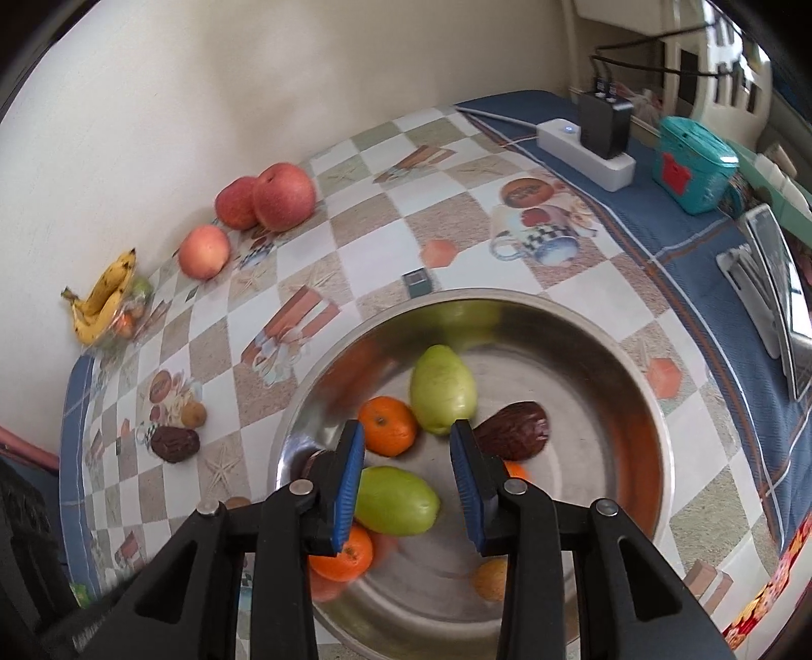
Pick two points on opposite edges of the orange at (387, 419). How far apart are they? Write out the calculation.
Actual size ~ 3.6 cm
Endpoints: (381, 396), (397, 455)
Size in the image = sqrt((397 - 381)**2 + (455 - 396)**2) = 61 px
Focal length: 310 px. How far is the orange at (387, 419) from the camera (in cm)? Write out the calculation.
Depth = focal length * actual size / size in the image = 310 * 3.6 / 61 = 18.3 cm
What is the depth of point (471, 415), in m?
0.165
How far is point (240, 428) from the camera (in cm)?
23.0
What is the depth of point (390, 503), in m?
0.145
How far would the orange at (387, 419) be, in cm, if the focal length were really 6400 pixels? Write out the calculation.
Depth = focal length * actual size / size in the image = 6400 * 3.6 / 61 = 377.7 cm
